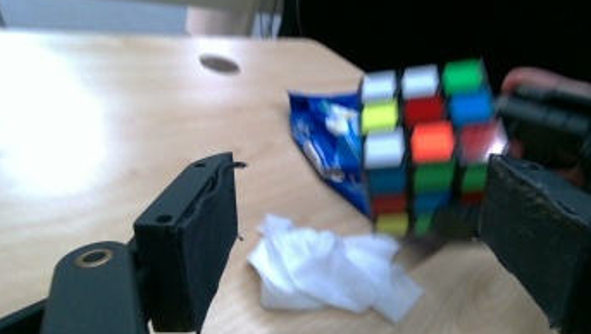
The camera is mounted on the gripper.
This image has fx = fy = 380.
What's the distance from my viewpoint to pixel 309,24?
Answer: About 1412 mm
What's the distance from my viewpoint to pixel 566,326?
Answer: About 67 mm
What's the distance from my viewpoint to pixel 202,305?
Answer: About 78 mm
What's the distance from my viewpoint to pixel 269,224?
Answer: About 252 mm
